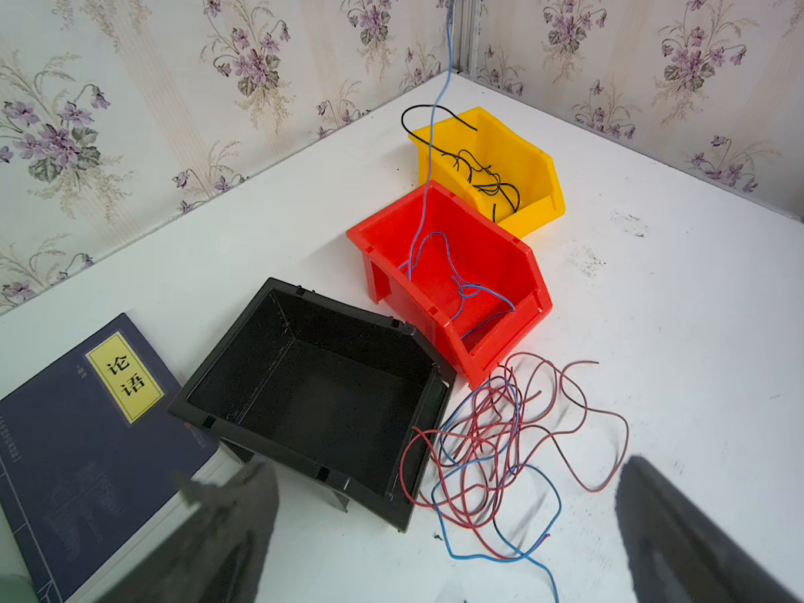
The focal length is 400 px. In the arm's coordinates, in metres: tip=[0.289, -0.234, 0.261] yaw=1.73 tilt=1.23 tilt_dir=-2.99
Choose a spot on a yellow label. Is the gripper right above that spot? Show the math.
Yellow label: pixel (112, 356)
Where the gripper would land: (435, 593)
Error right in the image ≈ -0.306 m
Error up in the image ≈ 0.158 m
Image right, in the arm's axes = (cos(yaw), sin(yaw)) = (cos(1.73), sin(1.73)) = (-0.159, 0.987)
Image up, in the arm's axes = (-sin(yaw), cos(yaw)) = (-0.987, -0.159)
Move = error right * image right + error up * image up = -0.306 * (-0.159, 0.987) + 0.158 * (-0.987, -0.159) = (-0.107, -0.327) m
New position = tip + move = (0.289, -0.234) + (-0.107, -0.327) = (0.182, -0.561) m
Distance to move = sqrt((-0.107)^2 + (-0.327)^2) = 0.344 m
Lined up (within 0.02 m)? 0.344 >= 0.02, so no
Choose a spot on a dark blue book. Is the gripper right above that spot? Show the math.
Dark blue book: pixel (85, 446)
Where the gripper would land: (435, 593)
Error right in the image ≈ -0.286 m
Error up in the image ≈ 0.084 m
Image right, in the arm's axes = (cos(yaw), sin(yaw)) = (cos(1.73), sin(1.73)) = (-0.159, 0.987)
Image up, in the arm's axes = (-sin(yaw), cos(yaw)) = (-0.987, -0.159)
Move = error right * image right + error up * image up = -0.286 * (-0.159, 0.987) + 0.084 * (-0.987, -0.159) = (-0.037, -0.296) m
New position = tip + move = (0.289, -0.234) + (-0.037, -0.296) = (0.252, -0.530) m
Distance to move = sqrt((-0.037)^2 + (-0.296)^2) = 0.298 m
Lined up (within 0.02 m)? 0.298 >= 0.02, so no
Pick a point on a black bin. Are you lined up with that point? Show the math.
Black bin: pixel (316, 385)
Where the gripper would land: (435, 593)
Error right in the image ≈ -0.113 m
Error up in the image ≈ 0.140 m
Image right, in the arm's axes = (cos(yaw), sin(yaw)) = (cos(1.73), sin(1.73)) = (-0.159, 0.987)
Image up, in the arm's axes = (-sin(yaw), cos(yaw)) = (-0.987, -0.159)
Move = error right * image right + error up * image up = -0.113 * (-0.159, 0.987) + 0.140 * (-0.987, -0.159) = (-0.120, -0.134) m
New position = tip + move = (0.289, -0.234) + (-0.120, -0.134) = (0.169, -0.368) m
Distance to move = sqrt((-0.120)^2 + (-0.134)^2) = 0.180 m
Lined up (within 0.02 m)? 0.180 >= 0.02, so no
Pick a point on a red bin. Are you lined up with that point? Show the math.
Red bin: pixel (480, 261)
Where the gripper would land: (435, 593)
Error right in the image ≈ 0.044 m
Error up in the image ≈ 0.267 m
Image right, in the arm's axes = (cos(yaw), sin(yaw)) = (cos(1.73), sin(1.73)) = (-0.159, 0.987)
Image up, in the arm's axes = (-sin(yaw), cos(yaw)) = (-0.987, -0.159)
Move = error right * image right + error up * image up = 0.044 * (-0.159, 0.987) + 0.267 * (-0.987, -0.159) = (-0.271, 0.001) m
New position = tip + move = (0.289, -0.234) + (-0.271, 0.001) = (0.018, -0.233) m
Distance to move = sqrt((-0.271)^2 + 0.001^2) = 0.271 m
Lined up (within 0.02 m)? 0.271 >= 0.02, so no
